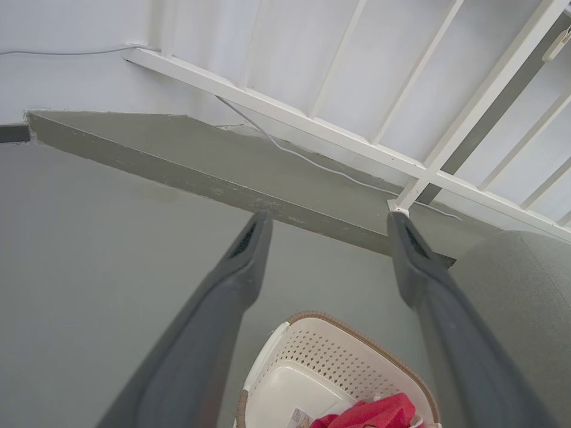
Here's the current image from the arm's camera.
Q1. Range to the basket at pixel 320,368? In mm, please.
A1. approximately 545 millimeters

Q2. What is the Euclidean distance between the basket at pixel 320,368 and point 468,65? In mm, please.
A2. approximately 935 millimeters

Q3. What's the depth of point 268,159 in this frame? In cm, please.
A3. approximately 90.0 centimeters

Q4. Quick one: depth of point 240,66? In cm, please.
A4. approximately 88.5 centimeters

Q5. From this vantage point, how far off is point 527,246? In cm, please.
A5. approximately 55.7 centimeters

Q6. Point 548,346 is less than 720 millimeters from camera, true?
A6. yes

